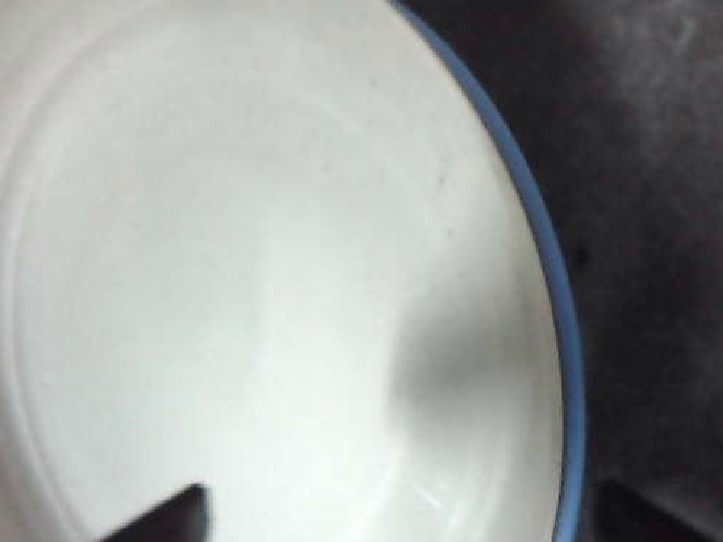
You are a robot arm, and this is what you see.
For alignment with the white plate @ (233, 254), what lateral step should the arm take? 4.6 cm to the left.
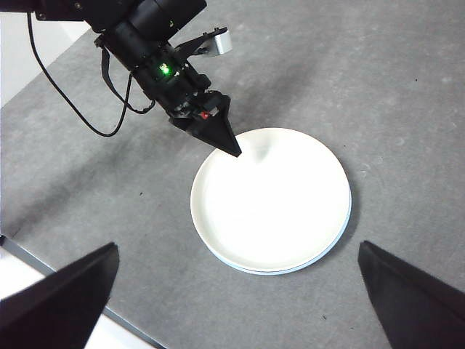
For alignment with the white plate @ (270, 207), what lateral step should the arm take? 4.3 cm to the right.
